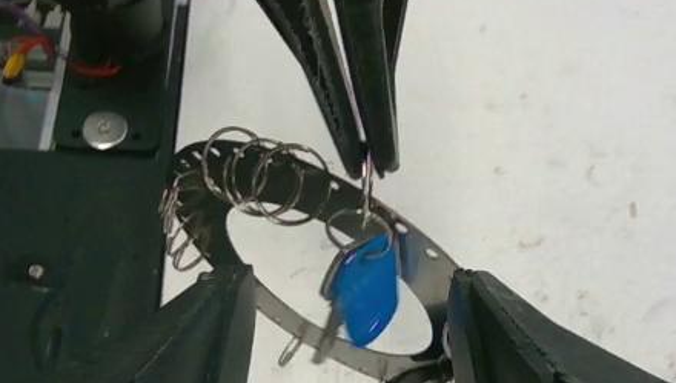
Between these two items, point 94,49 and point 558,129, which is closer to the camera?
point 94,49

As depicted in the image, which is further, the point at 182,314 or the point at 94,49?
the point at 94,49

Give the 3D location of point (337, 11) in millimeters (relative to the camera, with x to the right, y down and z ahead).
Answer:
(0, -40, 151)

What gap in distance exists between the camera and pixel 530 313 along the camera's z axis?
112 millimetres

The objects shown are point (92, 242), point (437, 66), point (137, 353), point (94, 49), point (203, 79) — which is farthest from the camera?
point (437, 66)

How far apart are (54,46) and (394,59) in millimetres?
396

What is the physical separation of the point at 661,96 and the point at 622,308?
20.4cm

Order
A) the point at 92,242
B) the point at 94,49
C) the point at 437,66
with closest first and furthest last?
the point at 92,242 < the point at 94,49 < the point at 437,66

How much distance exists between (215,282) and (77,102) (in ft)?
1.27

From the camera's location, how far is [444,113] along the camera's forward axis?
0.52 m

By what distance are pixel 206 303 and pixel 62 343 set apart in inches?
13.02

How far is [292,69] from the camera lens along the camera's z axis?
519 mm

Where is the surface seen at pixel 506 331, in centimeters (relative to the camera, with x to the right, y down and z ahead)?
(2.6, 2.1, 10.1)

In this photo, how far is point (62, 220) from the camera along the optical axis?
438 mm

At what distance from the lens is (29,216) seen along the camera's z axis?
0.44 metres

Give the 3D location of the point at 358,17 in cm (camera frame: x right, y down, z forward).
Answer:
(0.5, -3.8, 14.8)

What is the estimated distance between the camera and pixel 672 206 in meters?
0.51

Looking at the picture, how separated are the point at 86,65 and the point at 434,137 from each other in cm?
25.9

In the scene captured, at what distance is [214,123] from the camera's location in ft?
1.60

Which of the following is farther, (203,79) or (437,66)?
(437,66)

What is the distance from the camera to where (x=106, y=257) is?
433 millimetres

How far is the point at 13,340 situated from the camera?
1.321 ft

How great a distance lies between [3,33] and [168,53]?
0.381 ft
